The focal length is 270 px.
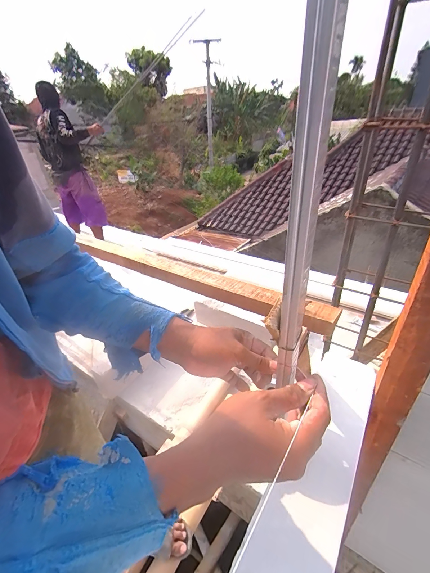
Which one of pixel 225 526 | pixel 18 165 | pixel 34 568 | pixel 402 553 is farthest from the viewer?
pixel 225 526

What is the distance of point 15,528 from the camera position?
0.684 ft

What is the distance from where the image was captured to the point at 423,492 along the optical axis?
1.980 ft

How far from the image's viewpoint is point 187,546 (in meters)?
0.920

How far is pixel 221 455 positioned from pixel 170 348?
0.543ft

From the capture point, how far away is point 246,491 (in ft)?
3.923

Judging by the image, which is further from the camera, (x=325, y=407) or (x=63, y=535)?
(x=325, y=407)

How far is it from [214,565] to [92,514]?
89.74 inches

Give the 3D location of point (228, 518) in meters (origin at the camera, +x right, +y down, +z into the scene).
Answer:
(0.101, 1.699, 1.978)

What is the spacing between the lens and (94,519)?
21.5cm

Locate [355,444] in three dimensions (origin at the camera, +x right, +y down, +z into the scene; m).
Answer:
(0.216, 0.243, 0.416)

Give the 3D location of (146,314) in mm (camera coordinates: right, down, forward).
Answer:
(-96, 40, 380)

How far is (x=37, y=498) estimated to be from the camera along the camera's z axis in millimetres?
231

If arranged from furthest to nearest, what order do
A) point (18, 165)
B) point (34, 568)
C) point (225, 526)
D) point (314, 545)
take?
point (225, 526) > point (314, 545) > point (18, 165) > point (34, 568)

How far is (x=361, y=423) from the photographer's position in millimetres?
443

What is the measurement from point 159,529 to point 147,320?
222 millimetres

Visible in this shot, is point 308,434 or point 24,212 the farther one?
point 24,212

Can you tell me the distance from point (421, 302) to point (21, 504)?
49.3cm

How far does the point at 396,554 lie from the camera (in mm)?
779

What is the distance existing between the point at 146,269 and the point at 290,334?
29.6cm

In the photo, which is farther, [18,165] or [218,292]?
[218,292]

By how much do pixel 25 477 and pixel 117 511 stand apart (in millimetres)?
99

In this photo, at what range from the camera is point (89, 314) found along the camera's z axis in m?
0.372
